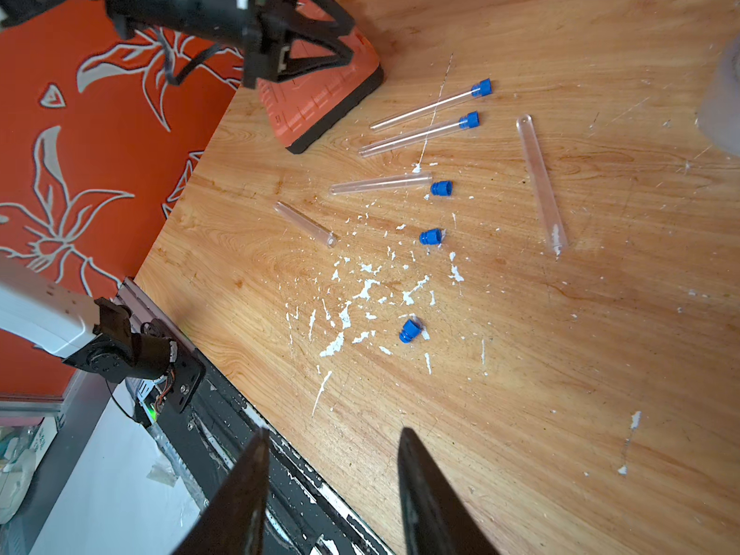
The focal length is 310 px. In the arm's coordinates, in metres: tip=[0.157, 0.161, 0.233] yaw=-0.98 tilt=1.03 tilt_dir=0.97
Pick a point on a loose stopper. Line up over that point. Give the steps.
Loose stopper: pixel (442, 188)
Going straight down, the gripper lands at: (474, 439)
Offset right in the picture: about 0.009 m (measured parallel to the ground, though from here the point appears left of the landing spot)
Offset up in the picture: about 0.235 m
Picture right, in the arm's axes = (cos(yaw), sin(yaw)) = (cos(-0.98), sin(-0.98)) = (0.557, -0.830)
Picture up, in the arm's axes = (-sin(yaw), cos(yaw)) = (0.830, 0.557)
Move = offset right * picture right + offset up * picture up = 0.009 * (0.557, -0.830) + 0.235 * (0.830, 0.557) = (0.200, 0.123) m
New position = tip + move = (0.157, 0.161) + (0.200, 0.123) = (0.357, 0.284) m
Length of the move = sqrt(0.200^2 + 0.123^2) = 0.235 m
Lined up already (within 0.02 m)? 0.235 >= 0.02, so no
